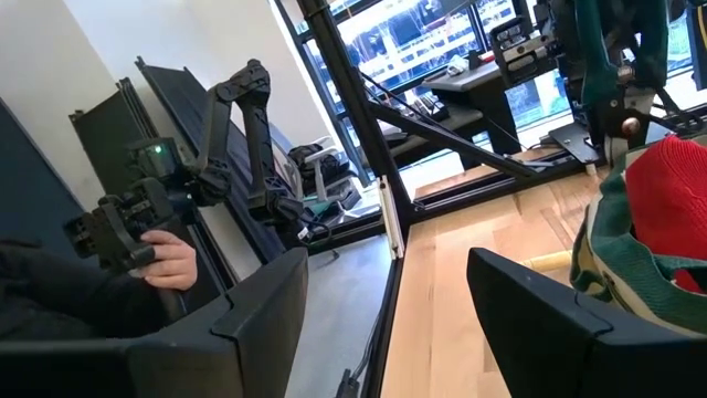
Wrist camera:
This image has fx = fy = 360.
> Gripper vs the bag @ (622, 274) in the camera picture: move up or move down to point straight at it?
Down
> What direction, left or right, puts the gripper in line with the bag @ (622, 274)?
Right
